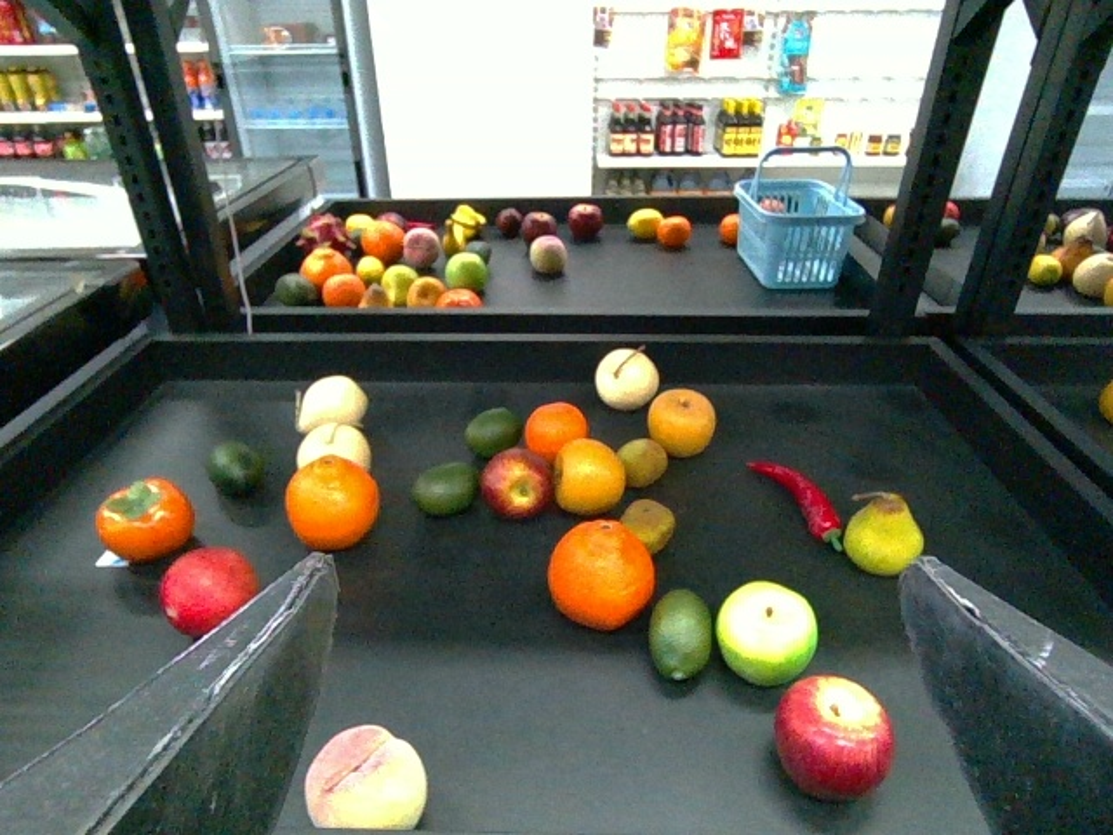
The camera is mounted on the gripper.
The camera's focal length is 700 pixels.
1. Seen from the camera, which direction should I sweep my arm to get from the red apple @ (832,731) over to the large orange @ (600,566): left or right?
(a) left (b) right
(a)
2. If you removed whichever of the green apple @ (767,630) or the large orange @ (600,566) is further left in the image, which would remain?
(a) the green apple (b) the large orange
(a)
3. Rebuilding this photo as paper cutout layers, should the large orange @ (600,566) be placed behind the lemon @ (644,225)?
(a) yes (b) no
(b)
4. If the red apple @ (832,731) and the lemon were lined up directly in front of the lens without changing how far each is from it, which would stay fully visible, the lemon or the red apple @ (832,731)?
(a) the lemon (b) the red apple
(b)
